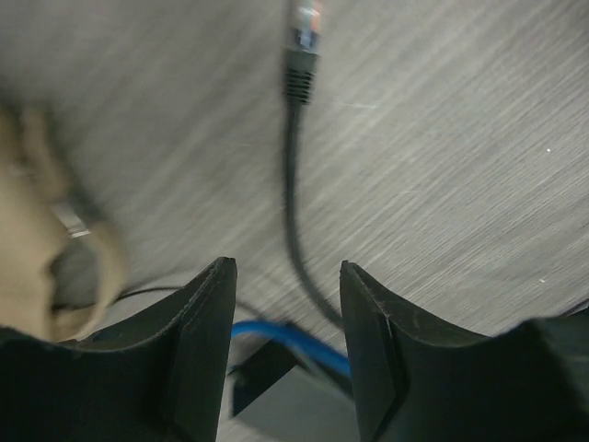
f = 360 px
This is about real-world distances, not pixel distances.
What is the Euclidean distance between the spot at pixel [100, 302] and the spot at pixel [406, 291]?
17.6cm
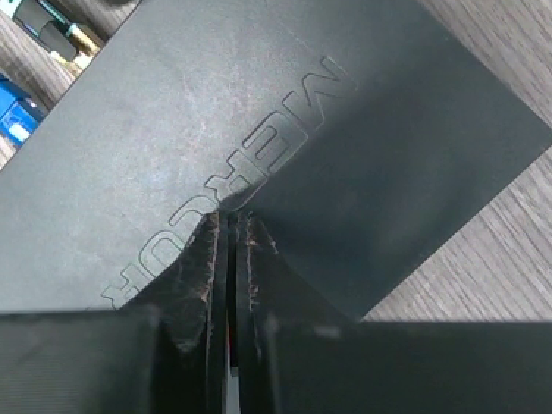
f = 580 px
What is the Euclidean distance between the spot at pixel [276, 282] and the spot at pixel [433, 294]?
9.3cm
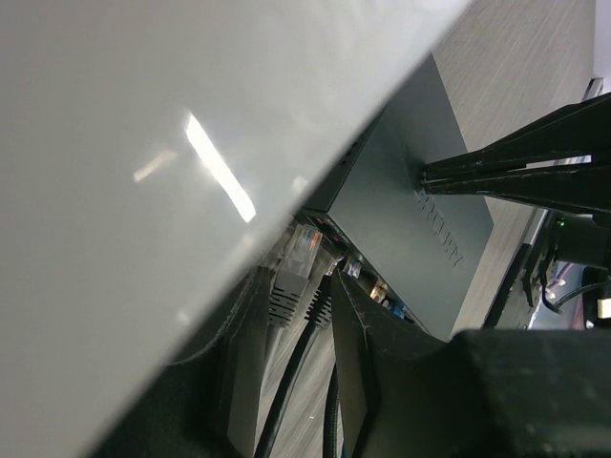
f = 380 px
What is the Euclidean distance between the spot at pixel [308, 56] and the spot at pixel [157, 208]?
8.9cm
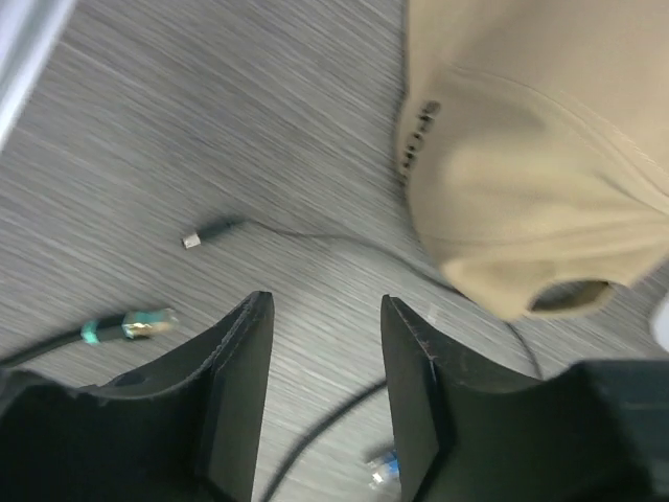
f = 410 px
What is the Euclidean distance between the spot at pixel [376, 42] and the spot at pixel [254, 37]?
6.6cm
